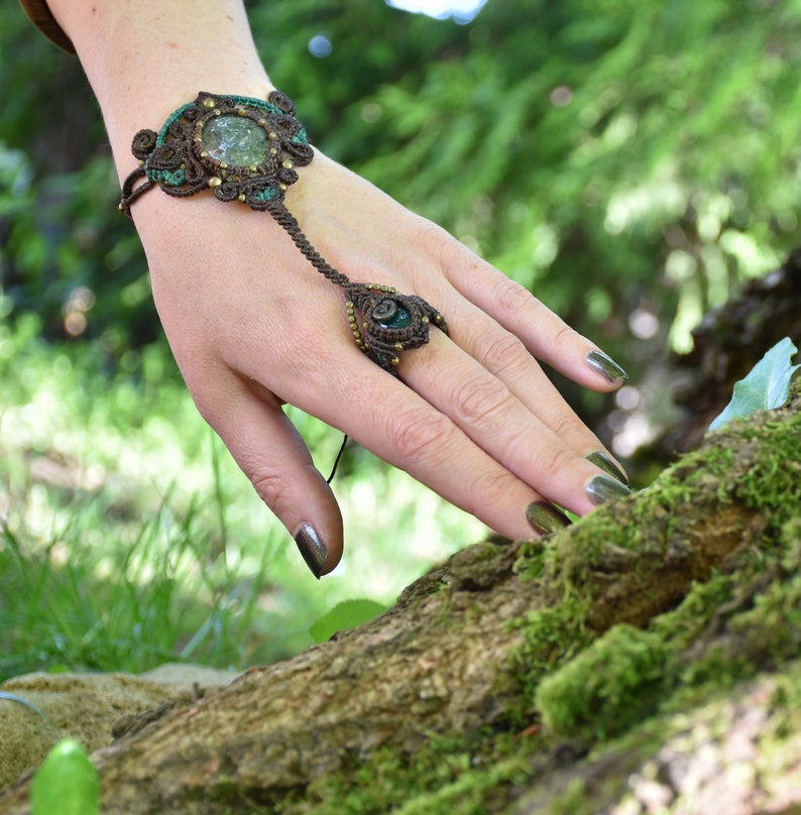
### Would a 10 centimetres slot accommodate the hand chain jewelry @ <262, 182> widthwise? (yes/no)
Yes.

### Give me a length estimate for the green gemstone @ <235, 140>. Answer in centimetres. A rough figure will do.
2 centimetres.

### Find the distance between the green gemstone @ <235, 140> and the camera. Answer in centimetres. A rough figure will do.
43 centimetres.

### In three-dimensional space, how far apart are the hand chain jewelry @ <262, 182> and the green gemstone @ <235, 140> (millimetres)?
21 millimetres.

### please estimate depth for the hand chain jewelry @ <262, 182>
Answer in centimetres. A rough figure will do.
42 centimetres.

